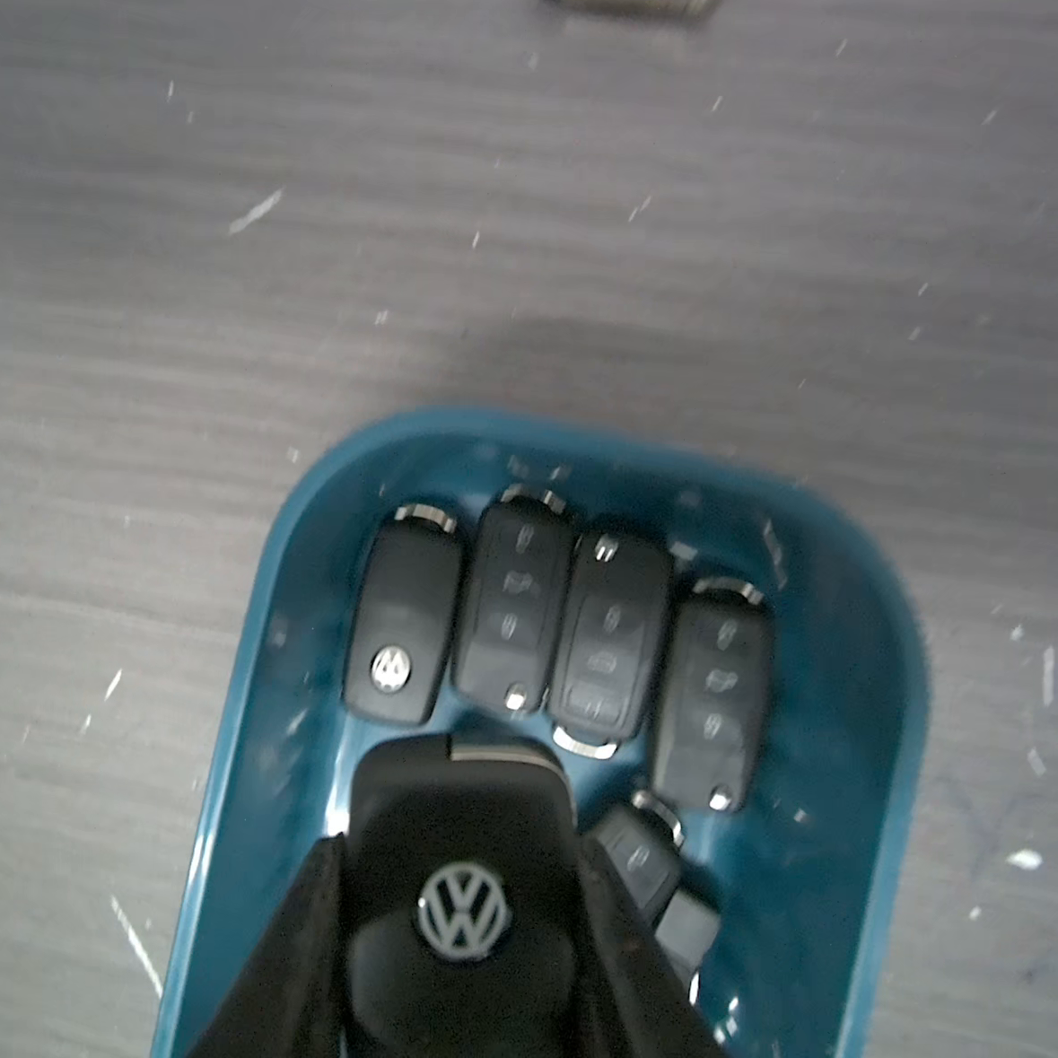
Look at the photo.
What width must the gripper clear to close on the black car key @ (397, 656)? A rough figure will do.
3 cm
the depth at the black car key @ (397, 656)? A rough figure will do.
19 cm
